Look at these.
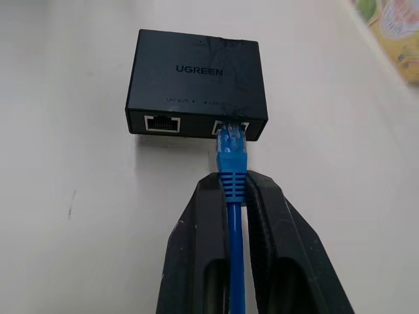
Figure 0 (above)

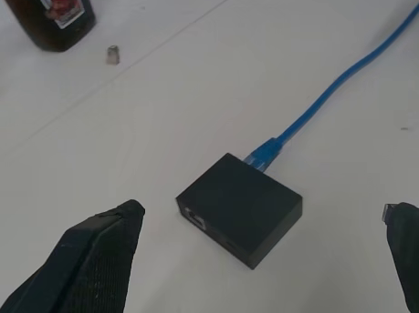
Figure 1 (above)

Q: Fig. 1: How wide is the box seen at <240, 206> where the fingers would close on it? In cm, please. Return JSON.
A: {"estimate_cm": 5.7}
